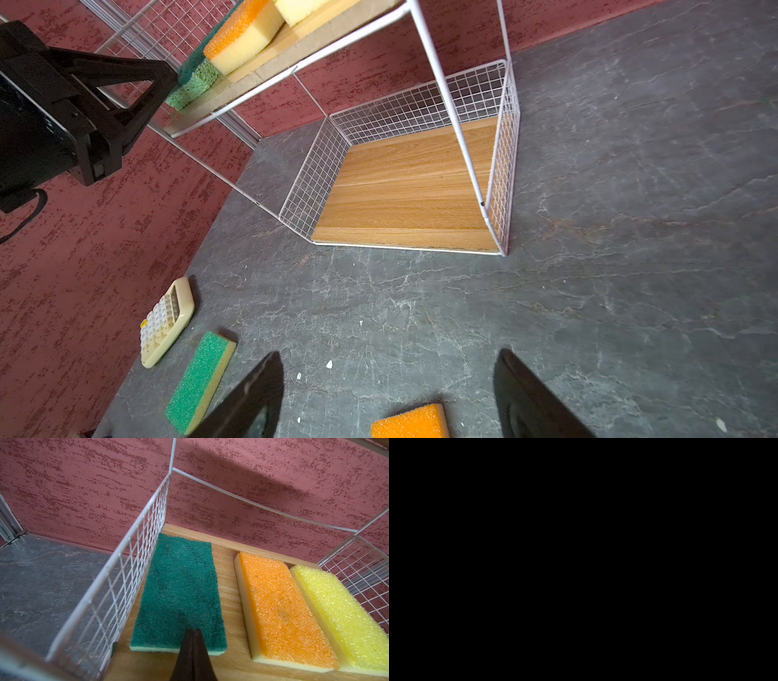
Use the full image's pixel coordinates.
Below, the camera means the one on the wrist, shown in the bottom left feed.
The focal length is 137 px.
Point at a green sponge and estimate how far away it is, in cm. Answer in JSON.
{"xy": [178, 585], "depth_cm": 12.8}
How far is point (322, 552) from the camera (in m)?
0.447
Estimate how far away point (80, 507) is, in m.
0.381
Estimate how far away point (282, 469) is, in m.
0.296
